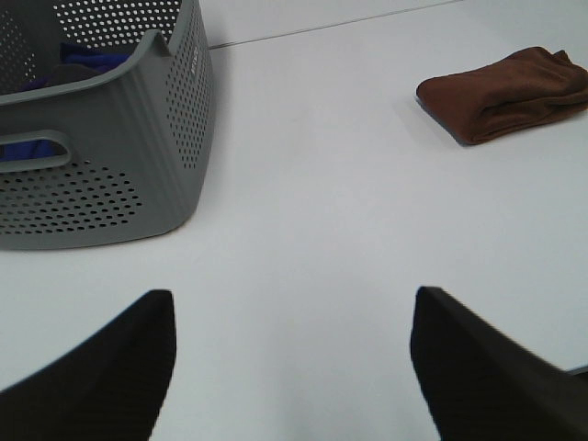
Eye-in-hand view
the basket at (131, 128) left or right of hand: Left
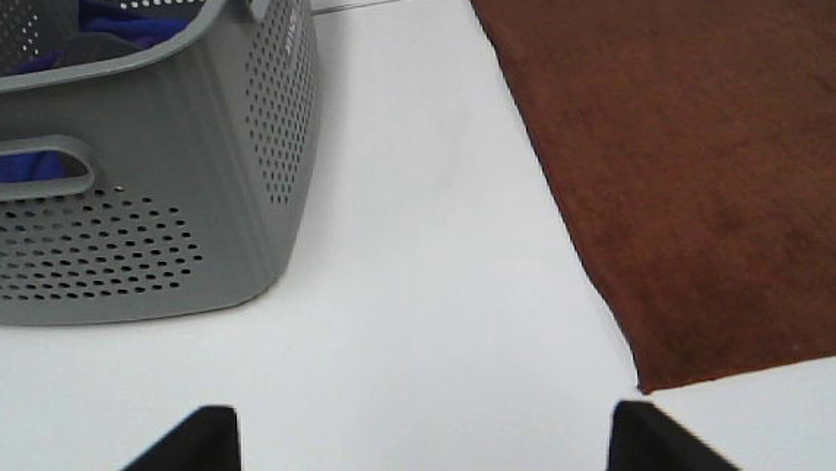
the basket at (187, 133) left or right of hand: Left
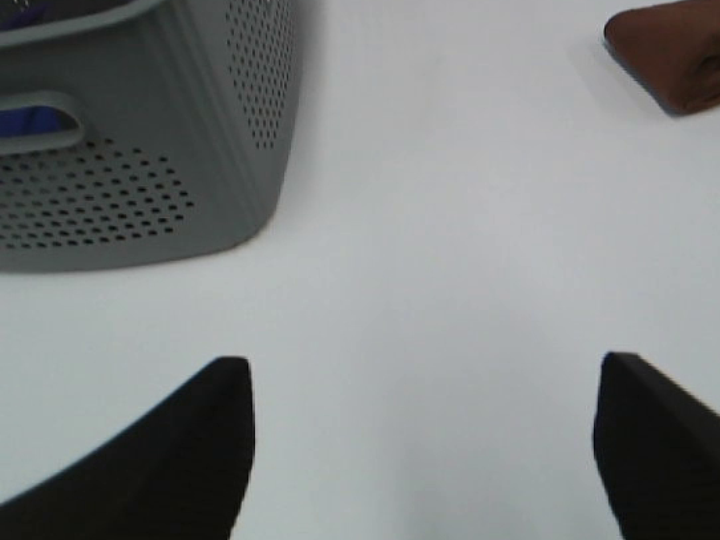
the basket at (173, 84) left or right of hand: Left
